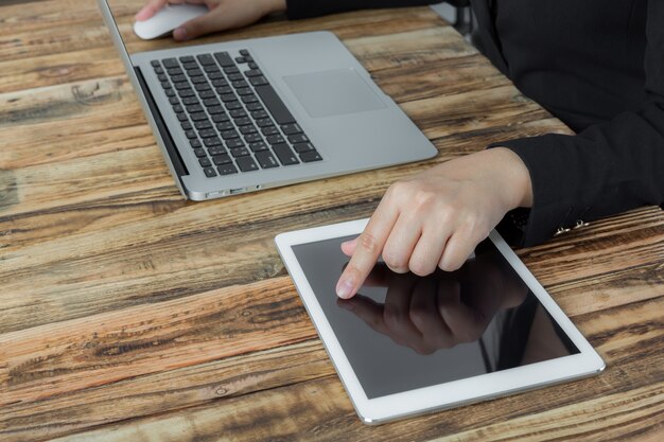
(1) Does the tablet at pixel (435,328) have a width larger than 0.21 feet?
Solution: yes
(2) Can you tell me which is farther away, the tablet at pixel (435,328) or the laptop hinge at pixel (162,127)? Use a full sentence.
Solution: Comparing the laptop hinge at pixel (162,127) and the tablet at pixel (435,328), the more distant object is the laptop hinge.
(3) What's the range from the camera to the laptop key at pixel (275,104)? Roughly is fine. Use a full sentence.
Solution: The camera sees the laptop key at pixel (275,104) at a depth of 4 feet.
